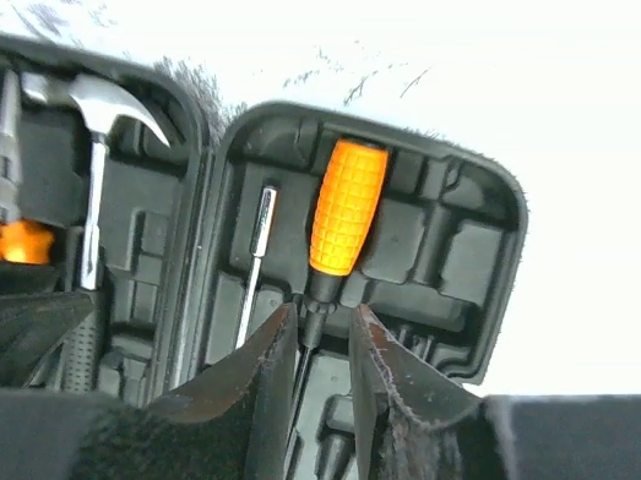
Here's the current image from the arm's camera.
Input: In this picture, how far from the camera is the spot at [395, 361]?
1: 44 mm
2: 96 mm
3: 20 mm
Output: 2
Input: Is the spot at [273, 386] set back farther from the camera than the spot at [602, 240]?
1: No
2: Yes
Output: 1
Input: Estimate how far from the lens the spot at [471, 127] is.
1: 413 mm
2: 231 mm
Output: 2
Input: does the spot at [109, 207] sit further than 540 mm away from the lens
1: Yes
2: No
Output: 2
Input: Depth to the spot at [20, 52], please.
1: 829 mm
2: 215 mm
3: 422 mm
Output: 2
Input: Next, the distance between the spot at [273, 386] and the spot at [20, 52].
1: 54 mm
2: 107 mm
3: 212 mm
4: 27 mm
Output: 3
